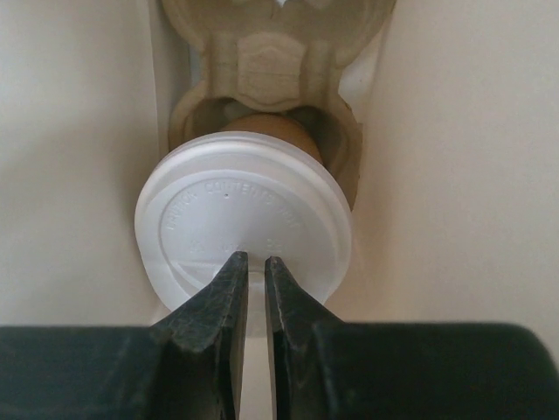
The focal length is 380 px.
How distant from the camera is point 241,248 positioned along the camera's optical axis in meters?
0.16

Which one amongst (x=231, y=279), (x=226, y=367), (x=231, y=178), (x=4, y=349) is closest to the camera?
(x=4, y=349)

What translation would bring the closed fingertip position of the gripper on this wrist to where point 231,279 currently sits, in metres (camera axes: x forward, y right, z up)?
(-0.038, -0.004, -0.001)

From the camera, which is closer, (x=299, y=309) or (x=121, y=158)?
(x=299, y=309)

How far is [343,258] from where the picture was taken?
0.16 m

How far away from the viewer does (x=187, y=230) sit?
0.16 m

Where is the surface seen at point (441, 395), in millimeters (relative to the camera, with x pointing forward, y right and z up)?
(31, 13, -15)

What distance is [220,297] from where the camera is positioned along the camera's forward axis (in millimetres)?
96

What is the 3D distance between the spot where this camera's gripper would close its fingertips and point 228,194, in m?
0.03

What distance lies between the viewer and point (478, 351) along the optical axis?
33mm

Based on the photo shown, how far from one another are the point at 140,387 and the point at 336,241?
0.423ft

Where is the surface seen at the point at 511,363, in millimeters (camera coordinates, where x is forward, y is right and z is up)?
(33, 20, -13)

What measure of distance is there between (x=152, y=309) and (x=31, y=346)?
0.18 meters

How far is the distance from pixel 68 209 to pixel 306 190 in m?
0.11

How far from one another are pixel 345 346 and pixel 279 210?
0.12 m

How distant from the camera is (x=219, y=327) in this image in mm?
76

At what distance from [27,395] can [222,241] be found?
0.13 m

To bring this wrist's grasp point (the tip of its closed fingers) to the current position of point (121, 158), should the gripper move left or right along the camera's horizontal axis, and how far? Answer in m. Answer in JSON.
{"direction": "left", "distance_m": 0.071}

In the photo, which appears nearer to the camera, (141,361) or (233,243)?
(141,361)

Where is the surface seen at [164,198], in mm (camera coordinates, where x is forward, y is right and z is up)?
(155, -48, 5)

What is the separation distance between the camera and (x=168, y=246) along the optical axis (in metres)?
0.16

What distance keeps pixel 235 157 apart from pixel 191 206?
0.03 m

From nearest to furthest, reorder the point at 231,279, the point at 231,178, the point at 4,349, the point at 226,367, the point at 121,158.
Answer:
the point at 4,349
the point at 226,367
the point at 231,279
the point at 231,178
the point at 121,158

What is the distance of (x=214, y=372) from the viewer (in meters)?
0.06

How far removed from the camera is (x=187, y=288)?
0.564ft

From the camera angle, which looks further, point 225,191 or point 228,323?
point 225,191
